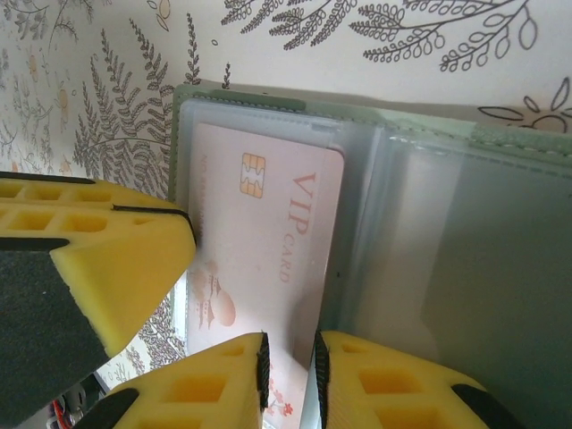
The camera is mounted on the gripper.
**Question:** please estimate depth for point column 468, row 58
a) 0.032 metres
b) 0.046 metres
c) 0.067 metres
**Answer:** c) 0.067 metres

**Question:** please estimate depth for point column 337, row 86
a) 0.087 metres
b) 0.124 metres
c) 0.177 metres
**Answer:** a) 0.087 metres

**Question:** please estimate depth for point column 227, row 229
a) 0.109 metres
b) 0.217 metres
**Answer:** a) 0.109 metres

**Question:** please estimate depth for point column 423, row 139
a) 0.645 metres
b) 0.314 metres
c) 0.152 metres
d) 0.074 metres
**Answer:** d) 0.074 metres

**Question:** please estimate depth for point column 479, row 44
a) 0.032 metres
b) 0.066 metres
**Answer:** b) 0.066 metres

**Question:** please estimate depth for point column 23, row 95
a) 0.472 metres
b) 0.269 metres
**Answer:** b) 0.269 metres

